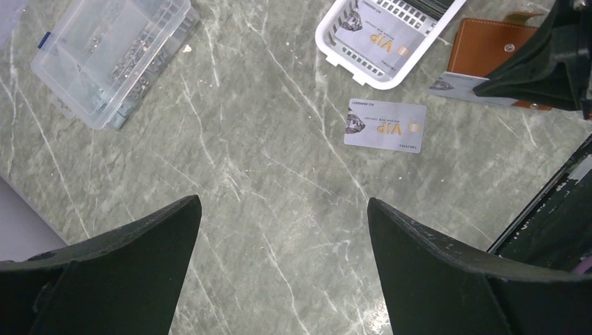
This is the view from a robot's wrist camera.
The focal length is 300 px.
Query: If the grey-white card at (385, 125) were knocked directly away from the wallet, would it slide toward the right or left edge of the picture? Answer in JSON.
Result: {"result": "left"}
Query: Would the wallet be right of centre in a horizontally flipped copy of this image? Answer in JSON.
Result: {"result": "no"}
